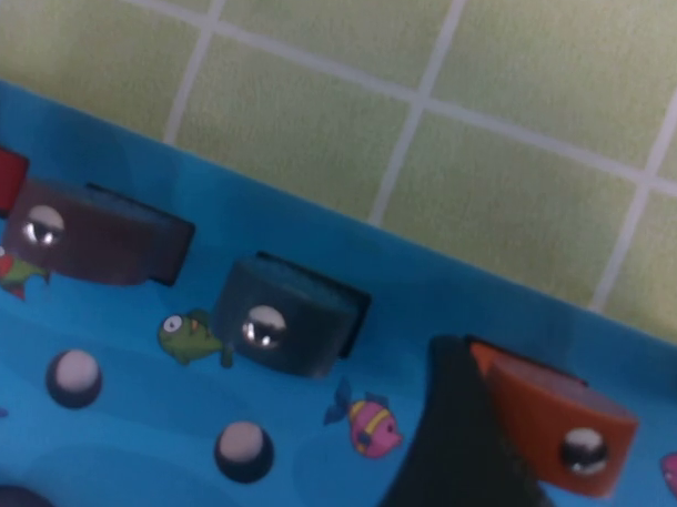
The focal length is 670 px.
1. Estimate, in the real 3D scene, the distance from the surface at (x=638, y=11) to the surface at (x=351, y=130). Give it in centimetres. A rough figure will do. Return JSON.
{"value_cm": 7}
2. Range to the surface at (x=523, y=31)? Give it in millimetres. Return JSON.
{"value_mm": 148}
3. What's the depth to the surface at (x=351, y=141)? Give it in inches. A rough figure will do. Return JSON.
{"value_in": 6}
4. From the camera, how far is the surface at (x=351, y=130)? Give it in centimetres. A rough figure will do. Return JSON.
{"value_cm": 15}
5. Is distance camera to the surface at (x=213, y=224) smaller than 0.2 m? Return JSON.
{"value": true}
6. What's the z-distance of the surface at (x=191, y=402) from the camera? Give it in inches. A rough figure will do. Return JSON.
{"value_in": 6}
